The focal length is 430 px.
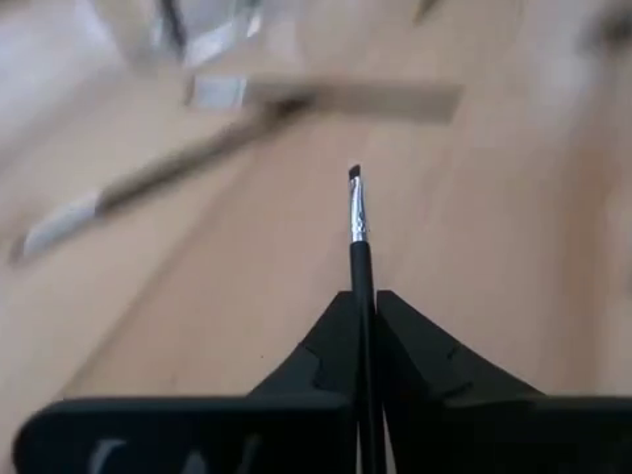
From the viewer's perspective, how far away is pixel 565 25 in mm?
233

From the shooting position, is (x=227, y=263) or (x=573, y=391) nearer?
(x=573, y=391)

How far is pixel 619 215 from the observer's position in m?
0.143

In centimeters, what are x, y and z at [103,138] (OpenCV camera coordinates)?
(-10.8, -5.0, 21.9)

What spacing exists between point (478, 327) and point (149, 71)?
240 mm

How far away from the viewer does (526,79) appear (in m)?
0.204

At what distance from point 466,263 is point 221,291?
8.2cm

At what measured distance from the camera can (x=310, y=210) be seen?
0.165 metres

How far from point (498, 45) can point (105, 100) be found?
0.221 m

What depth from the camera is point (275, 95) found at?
0.224 m

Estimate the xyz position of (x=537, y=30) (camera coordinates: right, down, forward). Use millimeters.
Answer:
(124, -115, 233)

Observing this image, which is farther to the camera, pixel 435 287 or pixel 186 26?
pixel 186 26

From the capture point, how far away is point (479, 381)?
0.062m

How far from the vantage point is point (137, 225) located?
17.2 cm

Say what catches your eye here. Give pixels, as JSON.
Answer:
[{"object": "thin dark brush", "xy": [356, 211]}]

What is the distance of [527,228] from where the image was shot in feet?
0.474

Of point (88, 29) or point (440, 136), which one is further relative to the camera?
point (88, 29)
